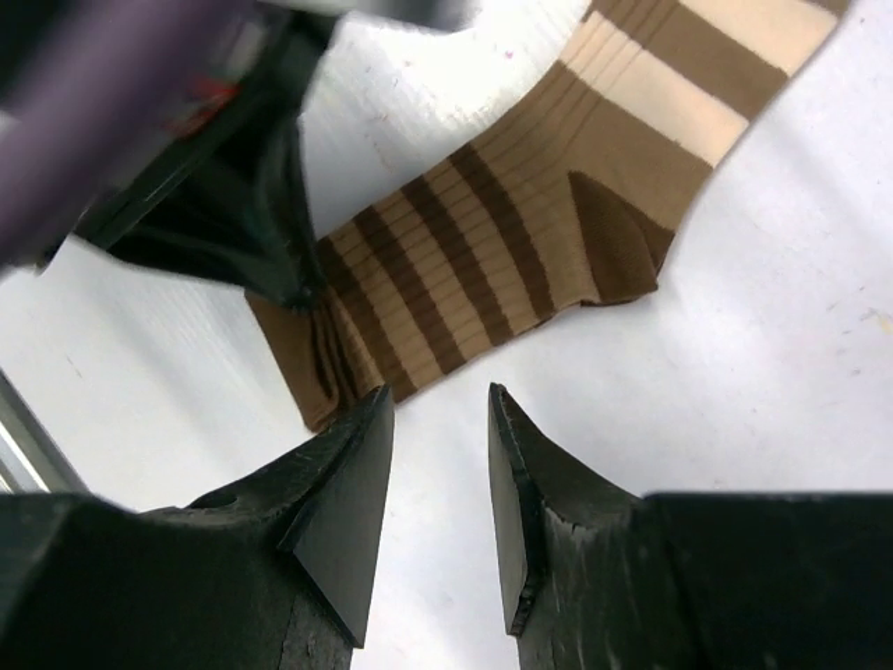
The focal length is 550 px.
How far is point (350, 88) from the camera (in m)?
0.24
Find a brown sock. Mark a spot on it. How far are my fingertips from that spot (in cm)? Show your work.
Where the fingertips would meet: at (438, 400), depth ≈ 14.9 cm
Brown sock: at (553, 215), depth ≈ 22.2 cm
Ahead = object depth - fingertip depth = 22.2 - 14.9 = 7.3 cm
Right of the fingertips ≈ 4.4 cm
Down from the fingertips ≈ -6.6 cm
Straight-line distance = √(ahead² + right² + down²) = √(7.3² + 4.4² + (-6.6)²) = 10.8 cm
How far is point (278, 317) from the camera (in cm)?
23.8
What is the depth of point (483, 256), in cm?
22.9
